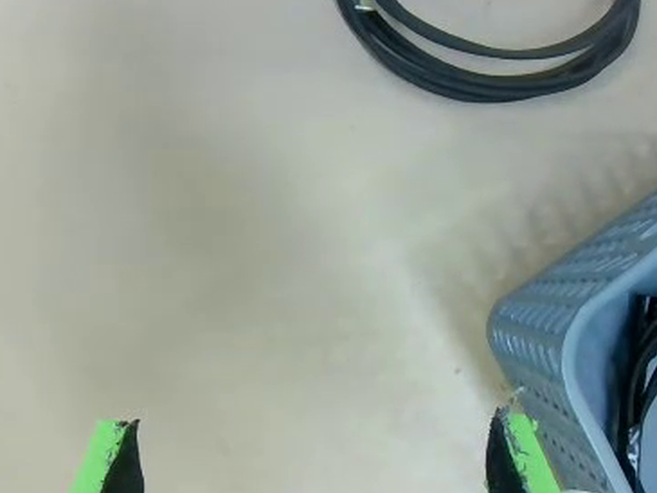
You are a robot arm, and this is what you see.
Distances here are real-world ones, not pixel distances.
The distance of the spot at pixel (168, 175) from the spot at pixel (13, 173) is about 0.08 m.
The straight-line distance between the spot at pixel (632, 146) and the spot at pixel (648, 375) is 0.12 m.
From where the picture was taken, the spot at pixel (632, 146) is about 0.32 m away.
Measured in 3D, the distance from the spot at pixel (366, 9) to the spot at pixel (137, 22) is 0.12 m.
The z-distance from the camera to the spot at pixel (13, 173) is 0.31 m.
In camera coordinates, the spot at pixel (168, 175) has a depth of 0.31 m.
The photo places the spot at pixel (429, 94) at a depth of 0.31 m.
